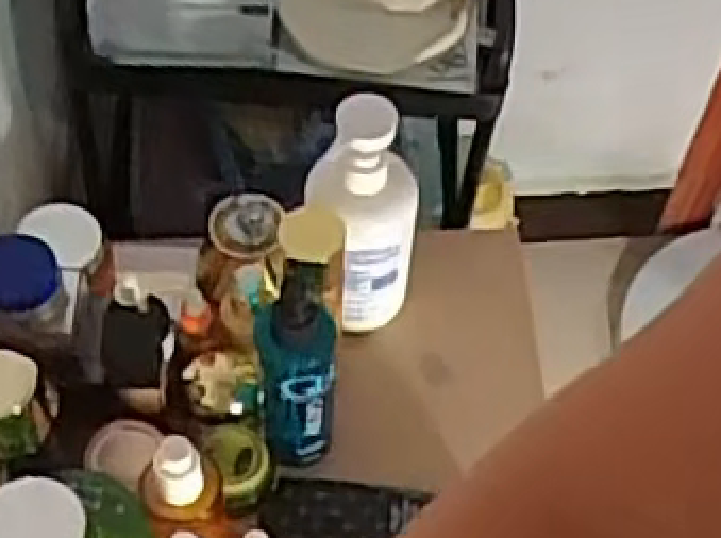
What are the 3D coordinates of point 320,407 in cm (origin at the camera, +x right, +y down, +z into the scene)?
(-2.5, 8.6, 77.4)

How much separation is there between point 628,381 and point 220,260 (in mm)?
588

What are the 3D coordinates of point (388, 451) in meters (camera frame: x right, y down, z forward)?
(0.019, 0.125, 0.850)

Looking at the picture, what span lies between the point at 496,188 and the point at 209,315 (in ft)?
1.874

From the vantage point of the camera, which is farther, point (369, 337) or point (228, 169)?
point (228, 169)

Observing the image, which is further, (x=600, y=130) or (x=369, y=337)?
(x=600, y=130)

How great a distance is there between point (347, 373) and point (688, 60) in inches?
23.73

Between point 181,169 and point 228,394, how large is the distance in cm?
27.8

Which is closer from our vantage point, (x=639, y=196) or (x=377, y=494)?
(x=377, y=494)

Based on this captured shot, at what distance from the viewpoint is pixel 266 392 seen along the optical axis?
0.822 meters

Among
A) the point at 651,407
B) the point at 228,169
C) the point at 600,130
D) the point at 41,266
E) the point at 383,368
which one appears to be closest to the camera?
the point at 651,407

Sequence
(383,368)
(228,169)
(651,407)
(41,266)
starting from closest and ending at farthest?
(651,407) < (41,266) < (383,368) < (228,169)

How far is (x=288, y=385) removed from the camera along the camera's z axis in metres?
0.752

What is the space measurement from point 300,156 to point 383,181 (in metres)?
0.259

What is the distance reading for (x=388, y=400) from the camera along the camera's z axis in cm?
86.6

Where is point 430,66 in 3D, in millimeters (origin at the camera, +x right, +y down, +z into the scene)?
(50, -143, 906)

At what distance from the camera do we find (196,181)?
105.5cm

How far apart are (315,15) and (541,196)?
19.17 inches

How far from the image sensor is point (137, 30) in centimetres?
87.2

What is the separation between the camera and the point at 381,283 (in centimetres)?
83.8

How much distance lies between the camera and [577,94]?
1273 mm

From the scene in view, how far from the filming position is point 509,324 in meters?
0.919

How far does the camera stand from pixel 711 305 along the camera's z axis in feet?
0.947
